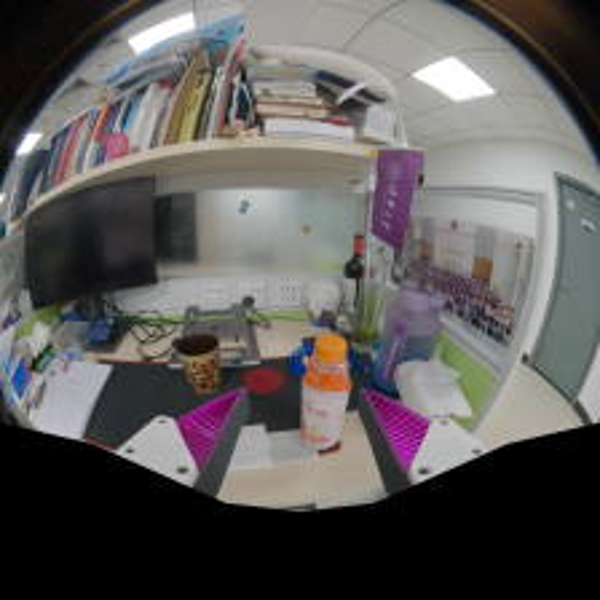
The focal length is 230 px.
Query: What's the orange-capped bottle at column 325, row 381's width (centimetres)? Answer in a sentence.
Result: For the orange-capped bottle at column 325, row 381, the width is 5.8 cm.
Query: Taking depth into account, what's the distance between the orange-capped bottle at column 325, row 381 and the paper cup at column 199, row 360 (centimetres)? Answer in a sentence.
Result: The direct distance between the orange-capped bottle at column 325, row 381 and the paper cup at column 199, row 360 works out to 23.7 cm.
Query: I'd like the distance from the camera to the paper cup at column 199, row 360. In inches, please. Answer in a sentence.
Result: The range from the camera to the paper cup at column 199, row 360 is 14.8 in.
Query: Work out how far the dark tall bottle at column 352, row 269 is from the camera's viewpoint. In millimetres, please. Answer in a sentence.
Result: The dark tall bottle at column 352, row 269 has a depth from the camera of 690 mm.
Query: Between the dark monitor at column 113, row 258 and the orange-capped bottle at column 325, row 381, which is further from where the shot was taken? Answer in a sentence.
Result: Of the orange-capped bottle at column 325, row 381 and the dark monitor at column 113, row 258, the one sitting further away is the dark monitor.
